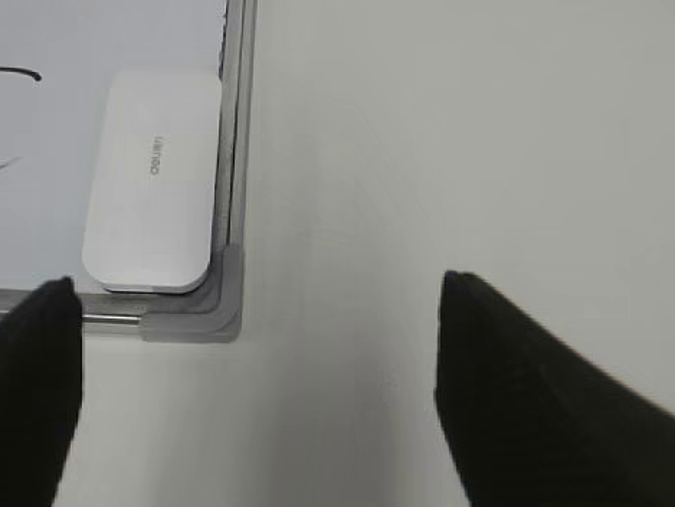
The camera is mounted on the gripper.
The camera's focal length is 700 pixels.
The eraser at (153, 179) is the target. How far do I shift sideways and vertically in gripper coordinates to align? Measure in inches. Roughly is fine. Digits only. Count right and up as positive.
-2, -3
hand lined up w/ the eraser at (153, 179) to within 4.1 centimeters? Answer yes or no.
No.
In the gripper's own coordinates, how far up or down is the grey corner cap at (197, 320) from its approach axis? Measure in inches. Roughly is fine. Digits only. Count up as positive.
-5
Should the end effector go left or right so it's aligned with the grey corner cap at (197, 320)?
left
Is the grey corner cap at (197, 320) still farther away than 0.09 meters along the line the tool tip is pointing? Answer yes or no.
Yes.
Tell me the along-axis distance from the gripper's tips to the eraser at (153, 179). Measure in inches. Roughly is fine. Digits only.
9
